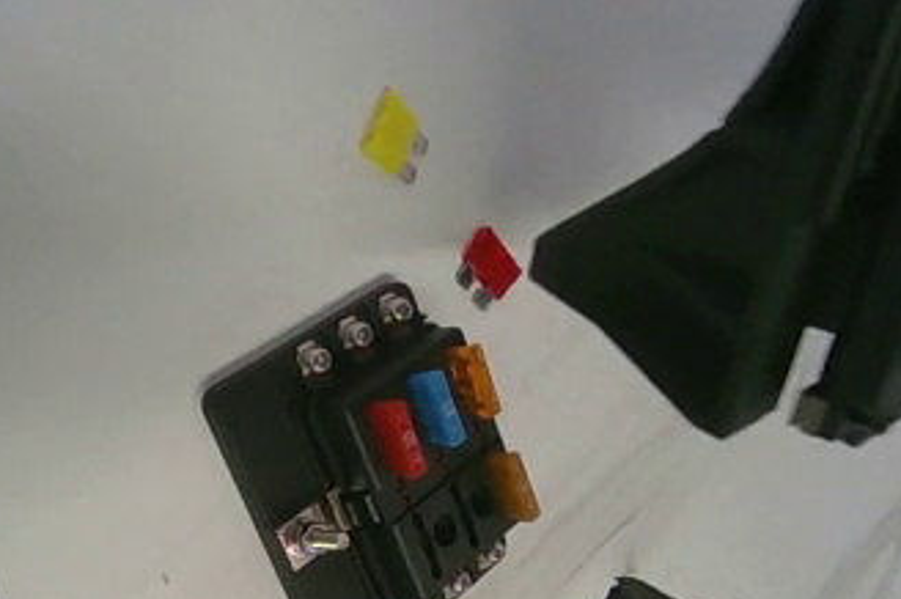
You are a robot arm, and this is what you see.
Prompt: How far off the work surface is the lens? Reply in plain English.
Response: It's 21.6 cm up.

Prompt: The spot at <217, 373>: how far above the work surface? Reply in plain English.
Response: It's 0.0 cm up.

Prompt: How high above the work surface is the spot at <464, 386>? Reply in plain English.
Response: Its height is 2.4 cm.

